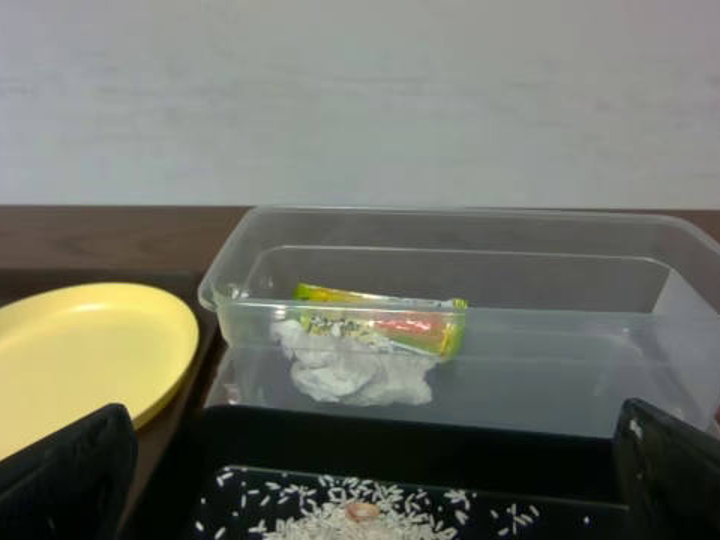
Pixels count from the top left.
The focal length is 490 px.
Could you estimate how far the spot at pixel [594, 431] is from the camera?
Somewhere near 11.6 in.
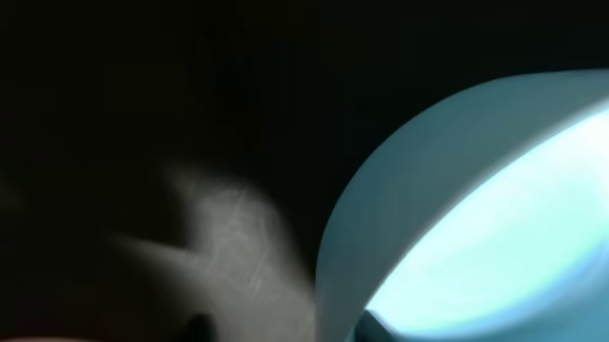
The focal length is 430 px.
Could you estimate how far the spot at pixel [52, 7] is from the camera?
Somewhere near 3.2 in.
